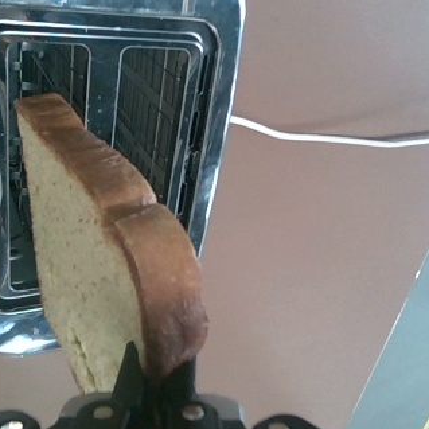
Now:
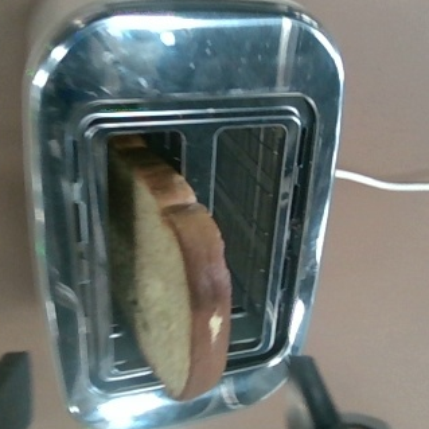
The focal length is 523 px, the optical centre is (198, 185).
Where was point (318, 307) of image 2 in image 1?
[208, 243]
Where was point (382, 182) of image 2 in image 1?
[273, 130]
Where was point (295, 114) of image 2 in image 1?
[198, 41]
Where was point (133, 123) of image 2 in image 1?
[38, 32]
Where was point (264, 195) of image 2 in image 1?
[165, 122]
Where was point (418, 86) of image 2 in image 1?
[311, 41]
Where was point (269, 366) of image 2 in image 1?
hidden
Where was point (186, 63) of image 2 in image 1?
out of view
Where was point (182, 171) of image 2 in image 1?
[86, 88]
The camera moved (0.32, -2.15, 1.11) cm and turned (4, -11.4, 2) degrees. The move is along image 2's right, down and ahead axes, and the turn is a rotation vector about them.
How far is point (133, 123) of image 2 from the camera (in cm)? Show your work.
Match in image 1: (38, 32)
Lens distortion: small
Without the rotation = (38, 32) rotated by (-4, 11.4, -2) degrees = (144, 80)
Shift in y = 80 - 123 = -43 px
Pixels from centre = 80 - 185 = -105 px
Depth = (focal length * move down - pixels from centre * move ahead) / shift = (523 * (-2.15) - (-105) * 1.11) / (-43) = (-1124.45 - (-116.55)) / (-43) = -1007.9 / (-43) = 23.4 cm
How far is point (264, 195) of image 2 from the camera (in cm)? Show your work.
Match in image 1: (165, 122)
Lens distortion: small
Without the rotation = (165, 122) rotated by (-4, 11.4, -2) degrees = (268, 158)
Shift in y = 158 - 195 = -37 px
Pixels from centre = 158 - 185 = -27 px
Depth = (focal length * move down - pixels from centre * move ahead) / shift = (523 * (-2.15) - (-27) * 1.11) / (-37) = (-1124.45 - (-29.97)) / (-37) = -1094.48 / (-37) = 29.6 cm
